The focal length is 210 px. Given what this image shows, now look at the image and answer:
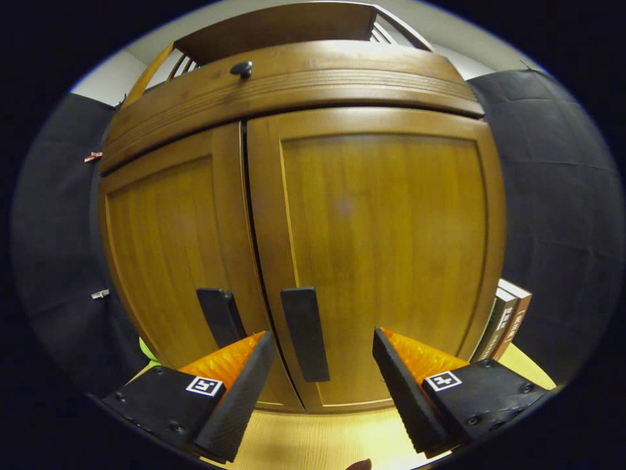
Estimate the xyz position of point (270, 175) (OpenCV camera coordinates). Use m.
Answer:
(-0.038, -0.061, 0.177)

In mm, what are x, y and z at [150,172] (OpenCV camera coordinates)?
(-196, -87, 182)

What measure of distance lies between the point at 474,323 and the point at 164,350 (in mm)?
490

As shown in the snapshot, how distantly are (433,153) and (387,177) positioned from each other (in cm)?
6.2

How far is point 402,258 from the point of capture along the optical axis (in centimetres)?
18.5

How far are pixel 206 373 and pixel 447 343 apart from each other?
0.932 feet

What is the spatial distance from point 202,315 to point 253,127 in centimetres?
24.3

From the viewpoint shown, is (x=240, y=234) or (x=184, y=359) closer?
(x=240, y=234)

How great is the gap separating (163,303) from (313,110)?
31.5 cm

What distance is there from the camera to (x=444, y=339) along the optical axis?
20.1 cm

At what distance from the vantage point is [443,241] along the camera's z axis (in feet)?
0.590

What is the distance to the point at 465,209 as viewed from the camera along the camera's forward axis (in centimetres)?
17.2

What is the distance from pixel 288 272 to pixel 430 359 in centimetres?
14.6

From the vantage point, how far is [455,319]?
19.5cm

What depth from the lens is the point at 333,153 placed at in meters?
0.172

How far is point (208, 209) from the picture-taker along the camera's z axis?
185 mm

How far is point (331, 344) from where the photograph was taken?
20.9cm

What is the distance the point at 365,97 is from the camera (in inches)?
6.49

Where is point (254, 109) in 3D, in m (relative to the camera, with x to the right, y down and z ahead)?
(-0.060, -0.145, 0.171)

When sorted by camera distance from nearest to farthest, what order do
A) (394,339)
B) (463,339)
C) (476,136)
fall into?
1. (394,339)
2. (476,136)
3. (463,339)

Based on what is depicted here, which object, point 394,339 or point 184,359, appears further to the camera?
point 184,359

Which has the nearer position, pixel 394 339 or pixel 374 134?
pixel 394 339

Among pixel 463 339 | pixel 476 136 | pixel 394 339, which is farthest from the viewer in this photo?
pixel 463 339
